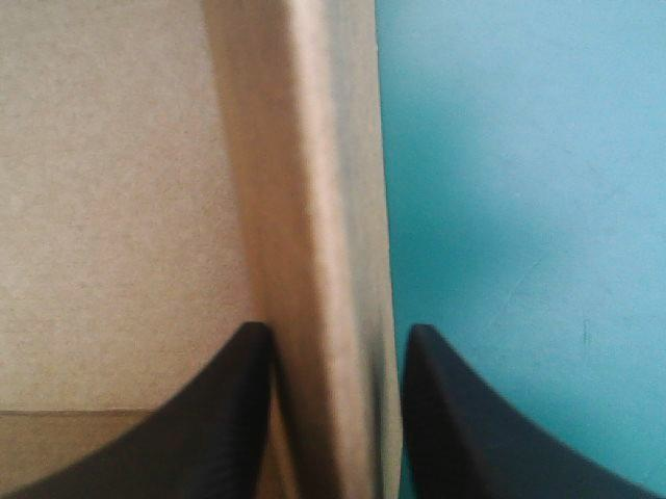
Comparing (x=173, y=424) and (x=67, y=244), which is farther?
(x=67, y=244)

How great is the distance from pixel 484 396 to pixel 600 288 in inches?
3.50

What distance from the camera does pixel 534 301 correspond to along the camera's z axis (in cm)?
16.0

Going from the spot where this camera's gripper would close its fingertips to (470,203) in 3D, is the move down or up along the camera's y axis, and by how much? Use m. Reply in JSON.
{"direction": "up", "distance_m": 0.039}

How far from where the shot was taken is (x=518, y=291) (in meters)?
0.160

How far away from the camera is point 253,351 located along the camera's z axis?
3.99 inches

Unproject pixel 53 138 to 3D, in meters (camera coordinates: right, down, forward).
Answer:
(-0.085, -0.027, 0.159)

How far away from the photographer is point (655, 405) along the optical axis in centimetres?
16.1

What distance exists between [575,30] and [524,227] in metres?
0.057

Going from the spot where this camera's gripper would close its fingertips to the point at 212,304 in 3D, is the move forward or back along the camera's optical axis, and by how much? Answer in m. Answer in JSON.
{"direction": "forward", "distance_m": 0.053}

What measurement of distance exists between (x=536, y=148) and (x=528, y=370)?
0.070 m

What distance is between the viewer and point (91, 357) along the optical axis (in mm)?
187

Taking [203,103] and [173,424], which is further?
[203,103]

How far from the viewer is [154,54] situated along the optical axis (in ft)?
0.484

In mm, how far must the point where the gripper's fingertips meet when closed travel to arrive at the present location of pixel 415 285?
52

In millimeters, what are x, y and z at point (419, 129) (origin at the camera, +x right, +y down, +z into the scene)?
(27, -29, 156)

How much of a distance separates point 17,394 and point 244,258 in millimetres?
103

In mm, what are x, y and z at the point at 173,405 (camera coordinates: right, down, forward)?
(-25, 29, 83)

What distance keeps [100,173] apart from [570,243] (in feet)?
0.474

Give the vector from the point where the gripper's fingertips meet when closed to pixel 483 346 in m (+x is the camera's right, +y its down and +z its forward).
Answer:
(0.047, 0.007, 0.043)

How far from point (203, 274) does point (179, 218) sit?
0.070 feet

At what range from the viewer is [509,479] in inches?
2.50

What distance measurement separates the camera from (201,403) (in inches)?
3.28

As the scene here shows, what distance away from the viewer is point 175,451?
0.069 metres

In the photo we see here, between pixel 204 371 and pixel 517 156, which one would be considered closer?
pixel 204 371
